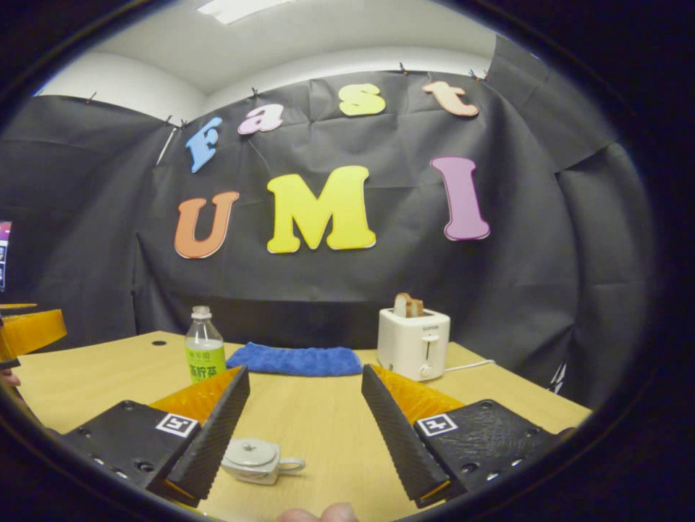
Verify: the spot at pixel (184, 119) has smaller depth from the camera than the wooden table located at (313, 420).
No.

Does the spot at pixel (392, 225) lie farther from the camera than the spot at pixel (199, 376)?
Yes.

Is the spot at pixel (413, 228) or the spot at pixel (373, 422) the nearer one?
The spot at pixel (373, 422).

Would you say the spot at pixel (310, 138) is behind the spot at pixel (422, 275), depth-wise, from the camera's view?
Yes.

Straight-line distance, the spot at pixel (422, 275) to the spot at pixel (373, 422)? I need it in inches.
18.1 in.

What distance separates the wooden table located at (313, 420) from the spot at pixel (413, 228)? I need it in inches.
23.3 in.

